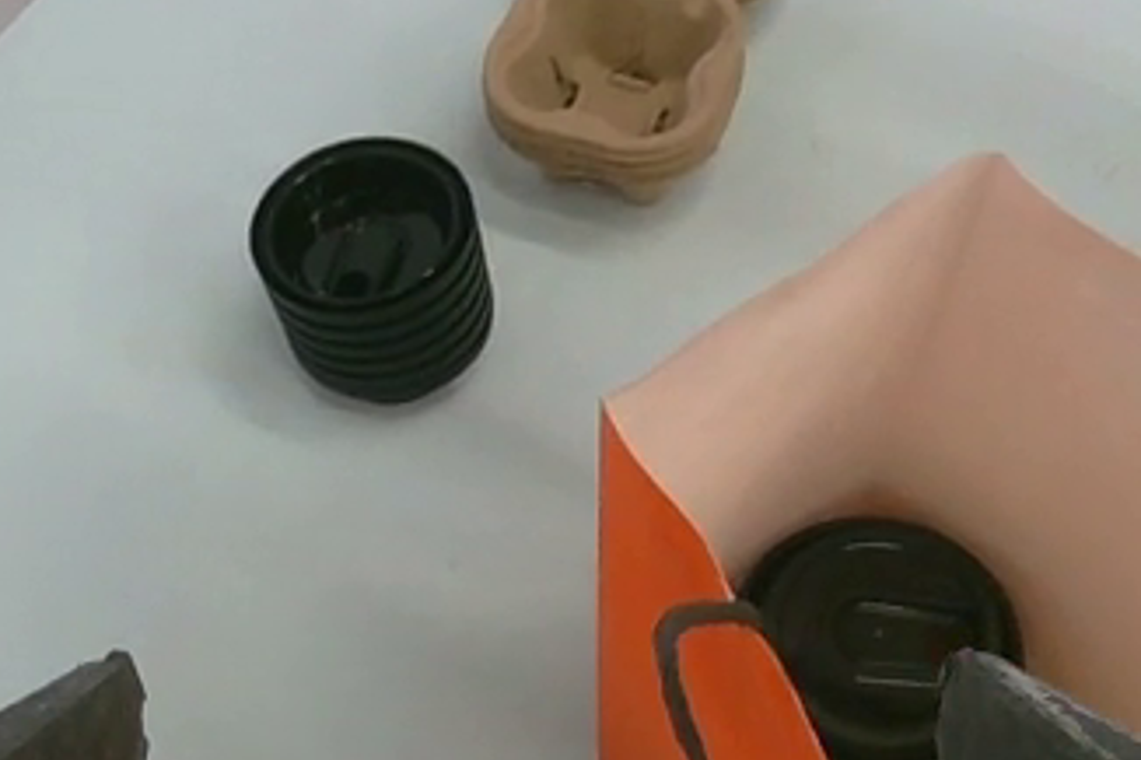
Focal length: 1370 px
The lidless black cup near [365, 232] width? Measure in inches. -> ~3.3 in
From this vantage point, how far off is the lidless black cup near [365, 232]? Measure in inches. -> ~21.9 in
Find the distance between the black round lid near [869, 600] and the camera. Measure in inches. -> ~16.4 in
